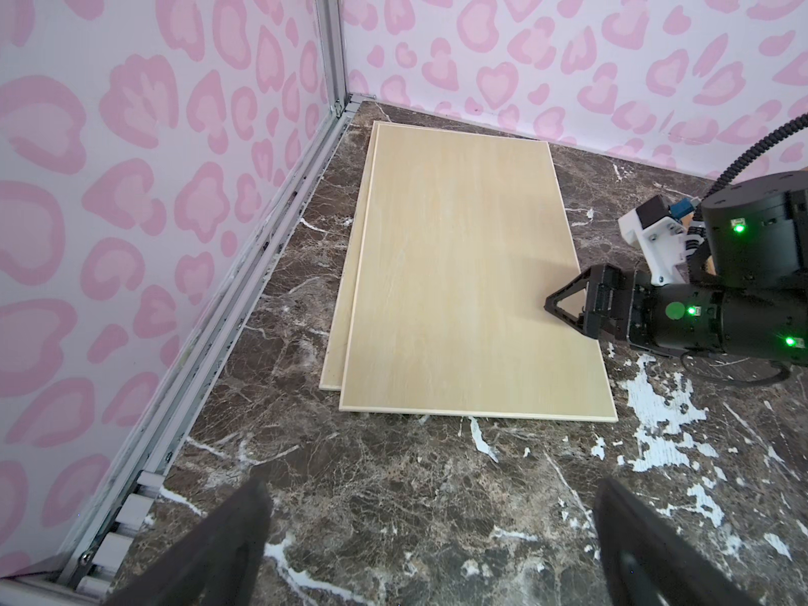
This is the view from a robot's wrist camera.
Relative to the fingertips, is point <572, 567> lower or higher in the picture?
Point <572, 567> is lower in the picture.
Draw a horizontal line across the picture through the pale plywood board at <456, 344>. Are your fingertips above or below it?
In the picture, the fingertips are below the pale plywood board at <456, 344>.
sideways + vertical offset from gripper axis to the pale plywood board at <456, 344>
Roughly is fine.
Go 3 cm right and 13 cm down.
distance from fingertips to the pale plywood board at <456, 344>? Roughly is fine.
I estimate 31 cm.
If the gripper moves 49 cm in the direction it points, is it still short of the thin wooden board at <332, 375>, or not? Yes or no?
no
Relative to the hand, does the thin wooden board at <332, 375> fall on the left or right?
That's left.
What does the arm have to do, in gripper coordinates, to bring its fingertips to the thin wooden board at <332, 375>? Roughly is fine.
Move the gripper 11 cm left, 15 cm down and 23 cm forward.
